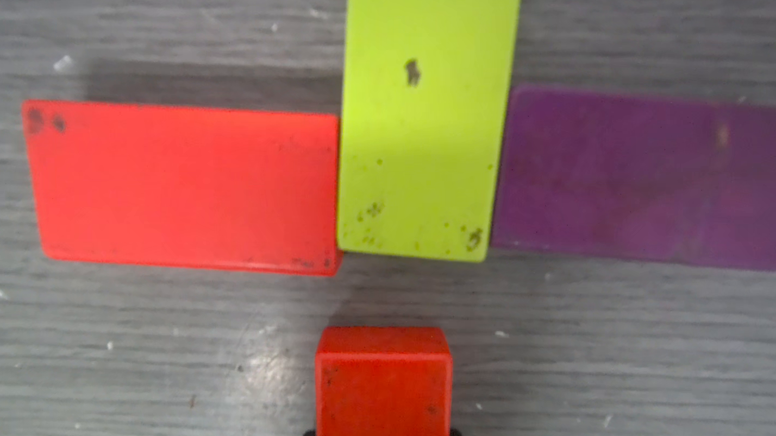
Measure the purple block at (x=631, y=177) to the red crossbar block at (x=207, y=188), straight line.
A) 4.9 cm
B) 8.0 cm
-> B
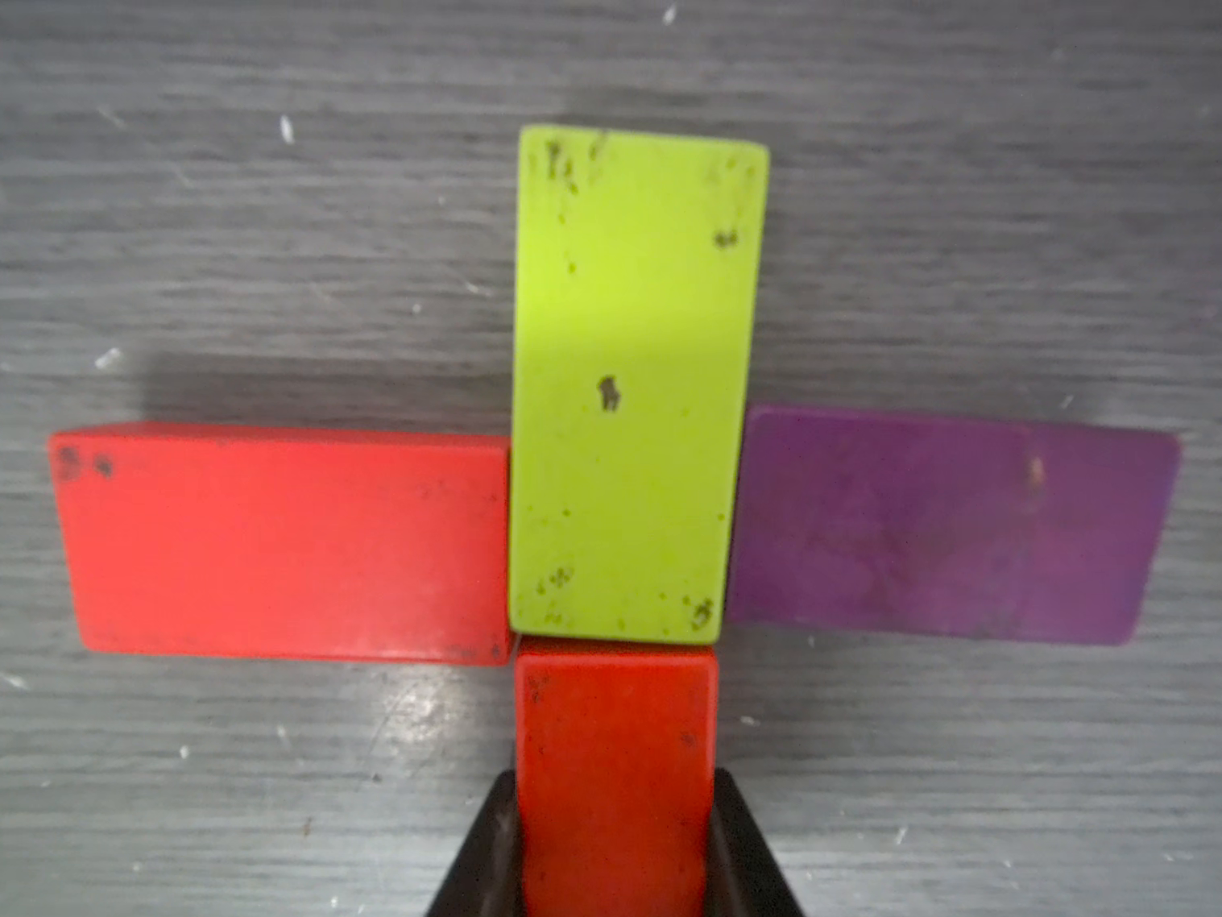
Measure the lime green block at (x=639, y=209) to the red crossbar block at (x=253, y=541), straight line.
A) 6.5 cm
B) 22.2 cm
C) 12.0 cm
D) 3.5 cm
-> A
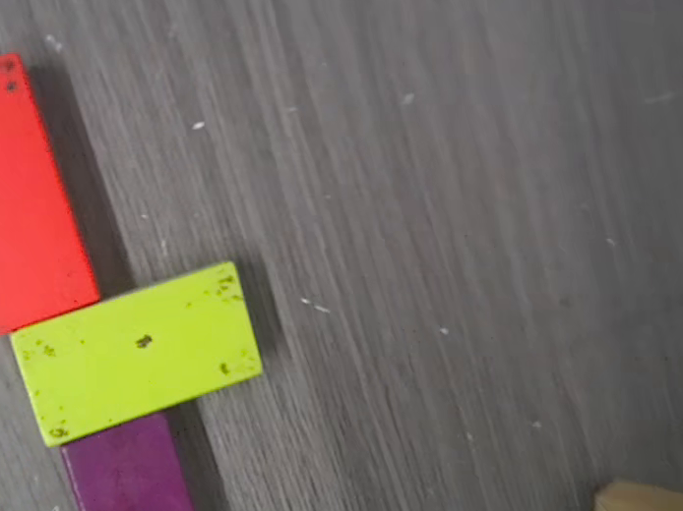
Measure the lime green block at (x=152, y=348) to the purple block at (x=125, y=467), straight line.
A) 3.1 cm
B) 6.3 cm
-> A
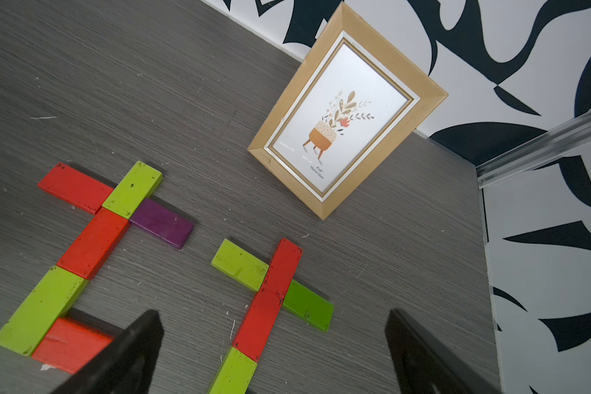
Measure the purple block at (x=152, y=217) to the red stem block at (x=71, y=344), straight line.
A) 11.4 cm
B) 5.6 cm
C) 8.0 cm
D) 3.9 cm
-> A
